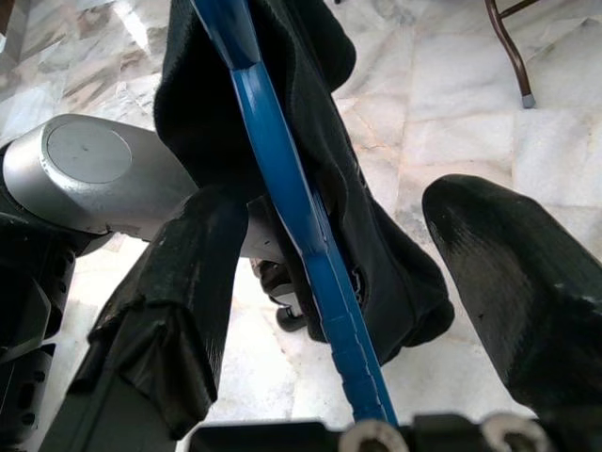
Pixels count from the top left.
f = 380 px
shallower of the point at <564, 80> and the point at <232, 261>: the point at <232, 261>
camera depth of the point at <41, 280>: 22.5 cm
the point at <546, 295> depth estimate: 5.8 cm
the point at <201, 217>–the point at <462, 181> distance: 5.9 cm
nearest pick (the point at <462, 181>, the point at <188, 323>): the point at <188, 323>
est. distance the point at <188, 323> to the point at <41, 280>: 21.4 cm
camera-to-point at <201, 217> distance: 7.6 cm
